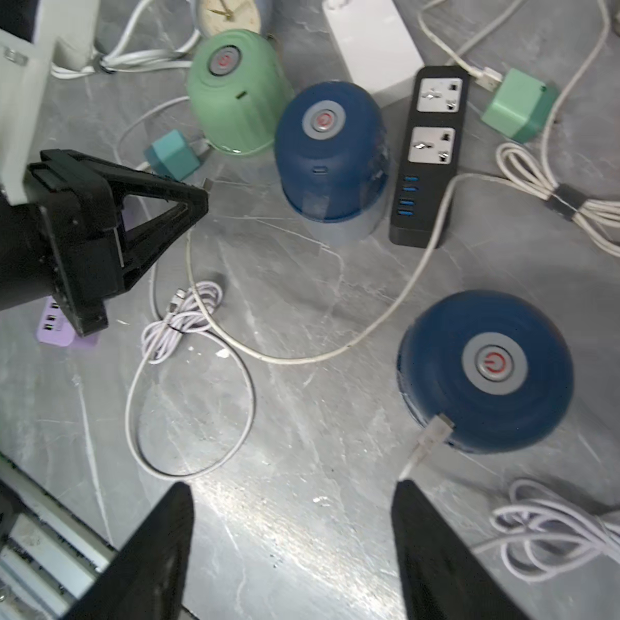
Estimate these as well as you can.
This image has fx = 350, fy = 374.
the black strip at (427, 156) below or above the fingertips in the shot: above
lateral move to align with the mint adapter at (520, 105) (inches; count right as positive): 7.7
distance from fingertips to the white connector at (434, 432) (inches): 4.5
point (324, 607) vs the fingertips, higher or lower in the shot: lower
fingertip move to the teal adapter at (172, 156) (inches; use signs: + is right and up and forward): (-4.8, 2.0, 13.2)
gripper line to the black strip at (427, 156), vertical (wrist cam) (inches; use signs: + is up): 2.3
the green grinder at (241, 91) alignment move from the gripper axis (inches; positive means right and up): (-1.4, 4.1)
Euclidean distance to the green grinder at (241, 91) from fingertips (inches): 10.6
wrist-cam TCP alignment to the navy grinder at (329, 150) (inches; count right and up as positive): (1.2, 2.7)
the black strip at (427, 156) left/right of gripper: right
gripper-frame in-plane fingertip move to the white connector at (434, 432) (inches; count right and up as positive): (3.0, -1.9)
